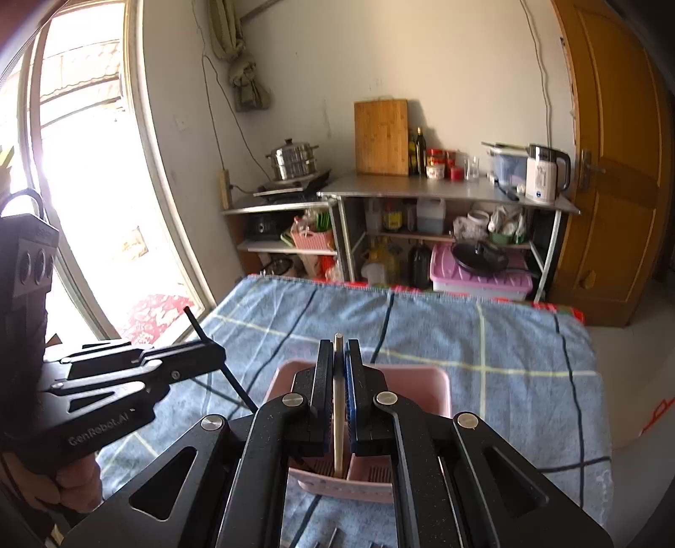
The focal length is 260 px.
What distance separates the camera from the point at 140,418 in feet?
0.247

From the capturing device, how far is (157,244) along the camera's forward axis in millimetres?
2992

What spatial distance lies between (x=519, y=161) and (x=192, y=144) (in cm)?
165.7

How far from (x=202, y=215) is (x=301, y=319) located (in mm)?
1147

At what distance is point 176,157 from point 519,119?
183.0 cm

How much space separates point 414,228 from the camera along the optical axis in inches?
55.89

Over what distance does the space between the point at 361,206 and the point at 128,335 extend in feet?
6.821

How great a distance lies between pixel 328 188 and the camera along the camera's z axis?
47.39 inches

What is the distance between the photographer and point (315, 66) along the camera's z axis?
3.784ft

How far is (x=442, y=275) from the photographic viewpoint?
46.41 inches

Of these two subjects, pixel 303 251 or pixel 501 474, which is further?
pixel 303 251

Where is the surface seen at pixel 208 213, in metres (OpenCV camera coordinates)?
(-0.728, -0.401, 1.321)

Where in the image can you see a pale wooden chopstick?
[338, 426]

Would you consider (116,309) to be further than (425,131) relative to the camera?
Yes

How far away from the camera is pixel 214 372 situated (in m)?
0.396

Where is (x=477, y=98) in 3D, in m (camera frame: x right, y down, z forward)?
(0.745, -0.973, 0.954)

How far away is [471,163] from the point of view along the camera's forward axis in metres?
1.103
